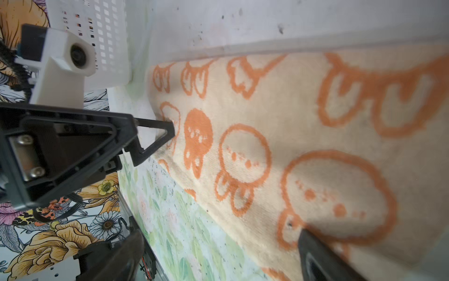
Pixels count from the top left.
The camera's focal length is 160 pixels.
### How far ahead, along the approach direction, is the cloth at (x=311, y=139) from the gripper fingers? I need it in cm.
1.5 cm.

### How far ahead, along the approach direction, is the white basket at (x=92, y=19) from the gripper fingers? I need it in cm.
25.2 cm.

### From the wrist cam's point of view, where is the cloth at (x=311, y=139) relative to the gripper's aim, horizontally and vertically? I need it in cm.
5.0 cm right, then 5.4 cm up.

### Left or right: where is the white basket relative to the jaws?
Left.

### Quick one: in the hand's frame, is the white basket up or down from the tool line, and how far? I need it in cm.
14.8 cm up.

